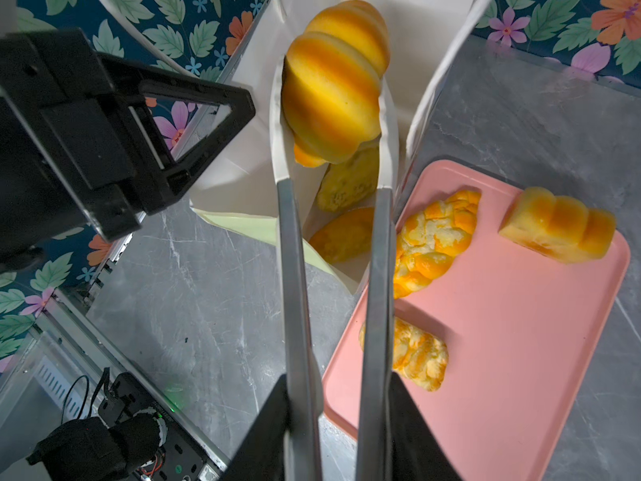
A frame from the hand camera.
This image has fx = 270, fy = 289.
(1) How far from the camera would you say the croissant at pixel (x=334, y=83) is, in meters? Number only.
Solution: 0.114
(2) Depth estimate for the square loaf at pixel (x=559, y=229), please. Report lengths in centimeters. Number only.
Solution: 28.0
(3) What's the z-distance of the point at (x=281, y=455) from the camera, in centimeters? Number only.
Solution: 7.3
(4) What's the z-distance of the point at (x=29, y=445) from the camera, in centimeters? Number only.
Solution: 49.9
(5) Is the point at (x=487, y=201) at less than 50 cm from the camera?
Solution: yes
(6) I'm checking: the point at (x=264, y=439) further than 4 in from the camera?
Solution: no
